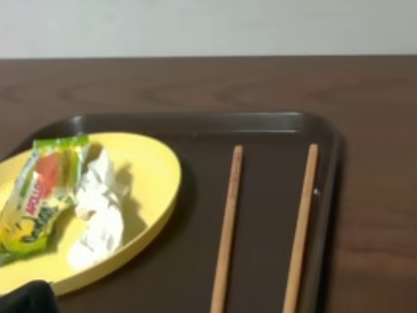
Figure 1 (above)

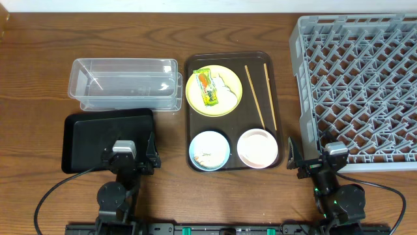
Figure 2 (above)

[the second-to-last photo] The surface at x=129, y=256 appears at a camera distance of 35.7 centimeters.
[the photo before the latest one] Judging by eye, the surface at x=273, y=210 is 37.6 centimeters from the camera.
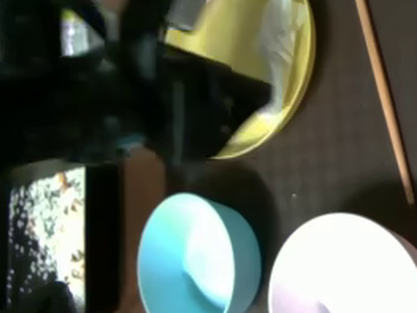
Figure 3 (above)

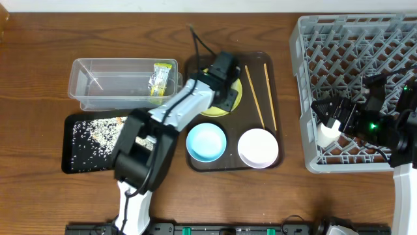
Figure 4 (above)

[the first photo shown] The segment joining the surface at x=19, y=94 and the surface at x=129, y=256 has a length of 37.2 centimeters.
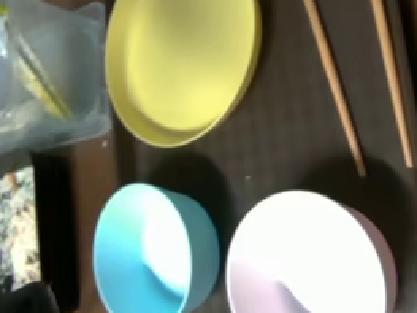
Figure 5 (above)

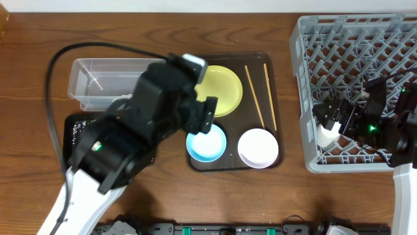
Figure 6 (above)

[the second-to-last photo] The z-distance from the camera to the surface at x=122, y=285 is 47.3 centimeters.
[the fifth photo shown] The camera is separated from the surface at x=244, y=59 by 41.4 centimeters.
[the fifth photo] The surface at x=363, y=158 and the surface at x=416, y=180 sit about 4.1 centimeters from each other.
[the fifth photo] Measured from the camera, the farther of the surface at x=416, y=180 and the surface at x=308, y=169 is the surface at x=308, y=169.
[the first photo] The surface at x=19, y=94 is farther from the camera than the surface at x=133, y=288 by 31.4 centimeters.
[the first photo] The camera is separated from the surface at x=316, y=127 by 45.2 centimeters.
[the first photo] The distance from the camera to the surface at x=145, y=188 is 42.6 centimeters.
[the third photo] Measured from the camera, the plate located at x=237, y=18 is 47.1 centimeters away.
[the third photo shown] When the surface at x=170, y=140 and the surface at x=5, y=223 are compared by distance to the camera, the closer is the surface at x=170, y=140.
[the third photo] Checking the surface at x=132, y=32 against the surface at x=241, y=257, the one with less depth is the surface at x=132, y=32.
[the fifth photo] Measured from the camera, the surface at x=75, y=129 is 53.5 centimeters away.
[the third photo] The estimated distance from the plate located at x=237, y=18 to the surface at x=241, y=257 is 21.5 centimeters.
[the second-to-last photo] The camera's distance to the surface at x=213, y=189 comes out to 43.9 centimeters.
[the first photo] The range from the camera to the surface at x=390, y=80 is 51.8 centimeters.
